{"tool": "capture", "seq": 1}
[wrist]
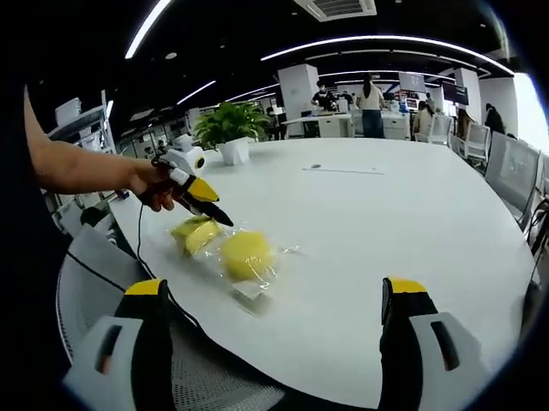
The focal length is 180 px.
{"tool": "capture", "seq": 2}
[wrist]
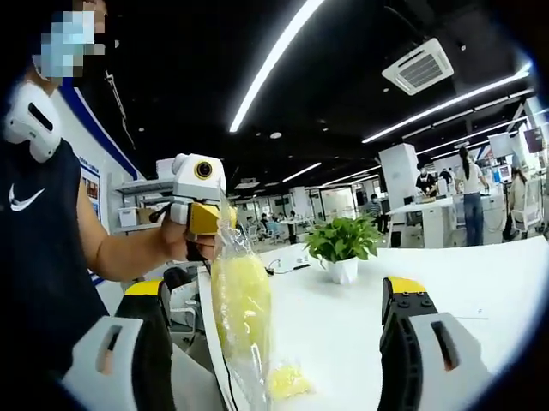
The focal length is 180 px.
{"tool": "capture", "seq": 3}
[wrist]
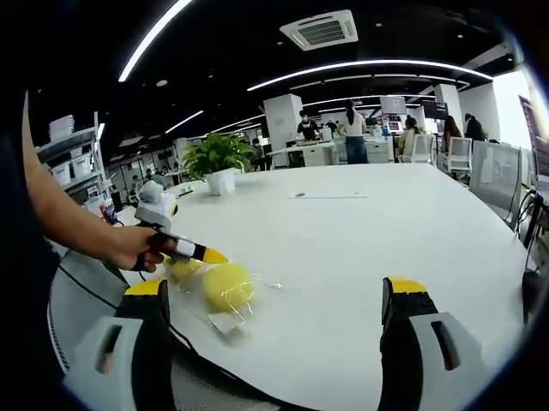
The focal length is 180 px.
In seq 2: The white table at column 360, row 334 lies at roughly 0.381 metres from the camera.
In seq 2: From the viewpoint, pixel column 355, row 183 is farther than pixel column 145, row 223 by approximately 3.619 metres.
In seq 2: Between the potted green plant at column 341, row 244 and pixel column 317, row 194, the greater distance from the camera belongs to pixel column 317, row 194.
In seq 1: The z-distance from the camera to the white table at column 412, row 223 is 0.284 metres.
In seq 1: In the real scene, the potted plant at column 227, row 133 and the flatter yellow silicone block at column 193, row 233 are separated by 0.621 metres, point to point.
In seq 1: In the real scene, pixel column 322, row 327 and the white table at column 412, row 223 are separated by 0.268 metres, point to point.
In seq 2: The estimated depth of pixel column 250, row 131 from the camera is 3.237 metres.
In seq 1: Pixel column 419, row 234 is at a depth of 0.252 metres.
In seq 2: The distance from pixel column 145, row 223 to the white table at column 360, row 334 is 2.460 metres.
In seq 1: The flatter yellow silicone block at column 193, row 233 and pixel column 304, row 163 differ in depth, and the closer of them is the flatter yellow silicone block at column 193, row 233.
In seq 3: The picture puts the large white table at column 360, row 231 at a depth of 0.377 metres.
